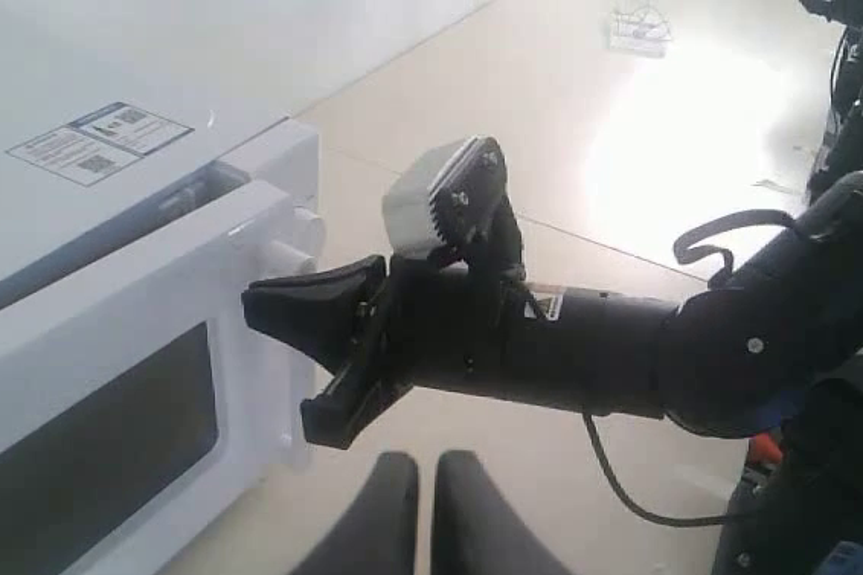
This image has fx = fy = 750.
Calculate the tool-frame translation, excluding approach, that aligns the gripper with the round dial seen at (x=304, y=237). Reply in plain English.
The gripper should go 9.2 cm left and 4.7 cm down.
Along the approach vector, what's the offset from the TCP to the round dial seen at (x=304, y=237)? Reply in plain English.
40.3 cm or so.
